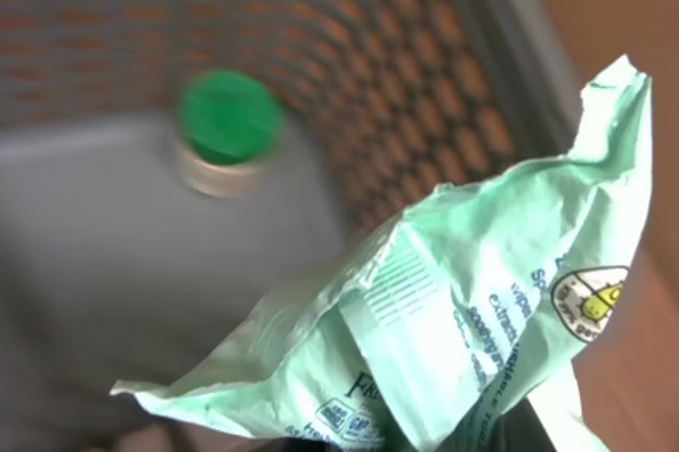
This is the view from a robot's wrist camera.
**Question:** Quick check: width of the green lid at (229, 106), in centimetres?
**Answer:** 6.6 centimetres

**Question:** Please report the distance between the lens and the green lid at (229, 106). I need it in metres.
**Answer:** 0.362 metres

